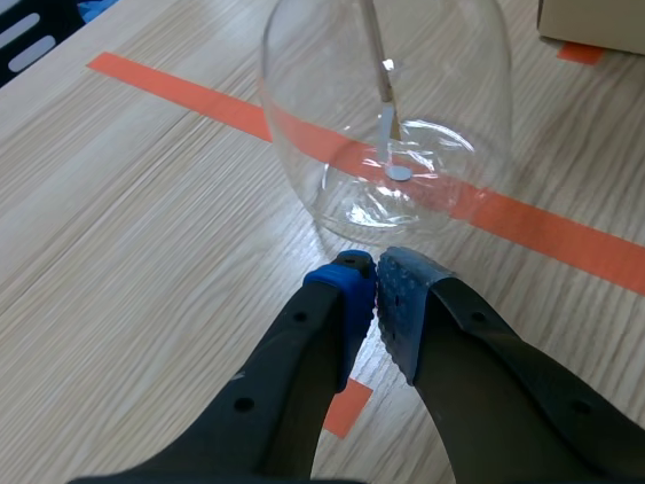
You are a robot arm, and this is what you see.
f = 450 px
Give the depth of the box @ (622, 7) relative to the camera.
About 0.203 m
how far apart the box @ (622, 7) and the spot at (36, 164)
About 0.341 m
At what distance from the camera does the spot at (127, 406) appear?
About 0.183 m
